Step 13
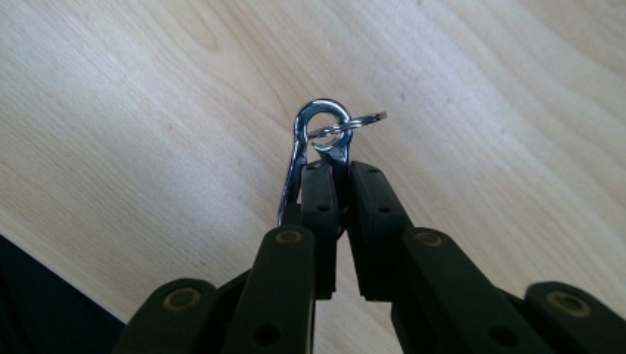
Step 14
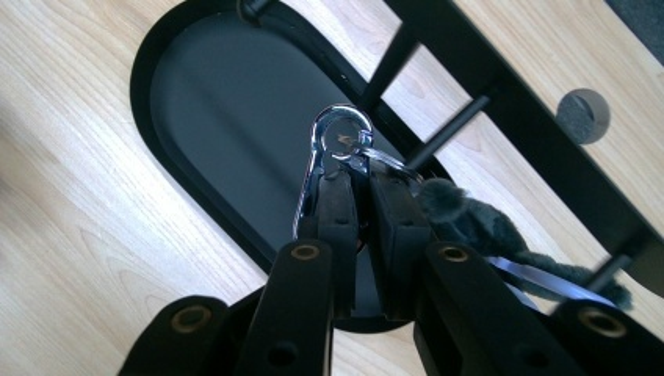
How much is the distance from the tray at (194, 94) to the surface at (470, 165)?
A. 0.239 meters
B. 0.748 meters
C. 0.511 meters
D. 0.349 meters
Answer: A
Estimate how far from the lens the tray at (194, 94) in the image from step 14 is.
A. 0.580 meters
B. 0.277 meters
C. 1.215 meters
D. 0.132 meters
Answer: B
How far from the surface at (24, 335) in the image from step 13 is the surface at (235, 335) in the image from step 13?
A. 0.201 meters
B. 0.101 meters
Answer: A
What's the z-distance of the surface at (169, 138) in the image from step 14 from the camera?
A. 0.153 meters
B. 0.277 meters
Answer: B
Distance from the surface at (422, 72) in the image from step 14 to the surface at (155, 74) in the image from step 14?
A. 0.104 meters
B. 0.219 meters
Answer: B
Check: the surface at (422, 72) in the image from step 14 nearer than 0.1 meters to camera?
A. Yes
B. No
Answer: B
